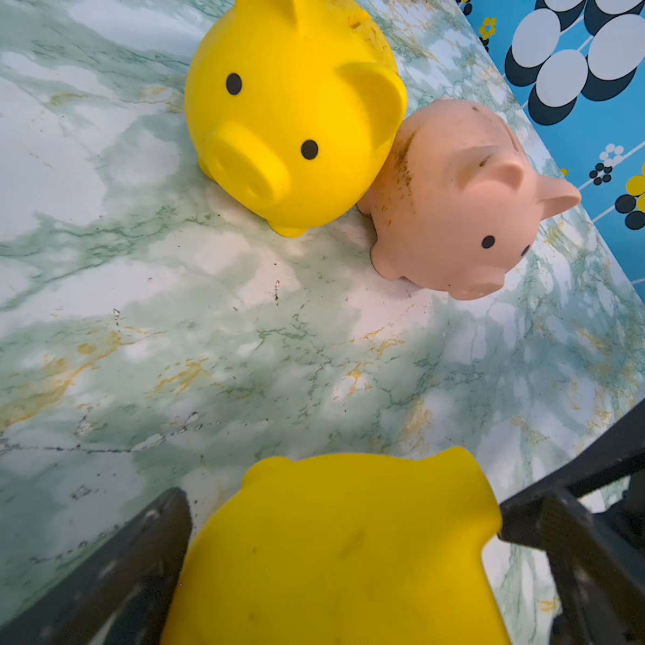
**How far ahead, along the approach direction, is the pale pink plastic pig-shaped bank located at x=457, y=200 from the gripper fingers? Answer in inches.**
Around 5.1 inches.

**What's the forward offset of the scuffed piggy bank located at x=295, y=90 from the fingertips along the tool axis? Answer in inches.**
Around 4.0 inches.

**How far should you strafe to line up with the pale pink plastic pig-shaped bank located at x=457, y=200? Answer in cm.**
5.2 centimetres right.

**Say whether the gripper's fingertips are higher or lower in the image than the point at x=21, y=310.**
Lower.

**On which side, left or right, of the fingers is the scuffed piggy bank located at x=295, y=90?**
Left.

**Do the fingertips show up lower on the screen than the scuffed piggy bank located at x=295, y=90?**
Yes.

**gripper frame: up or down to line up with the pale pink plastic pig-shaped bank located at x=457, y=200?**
Up.

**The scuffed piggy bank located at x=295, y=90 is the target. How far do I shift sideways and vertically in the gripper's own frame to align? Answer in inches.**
1.0 inches left, then 3.7 inches up.

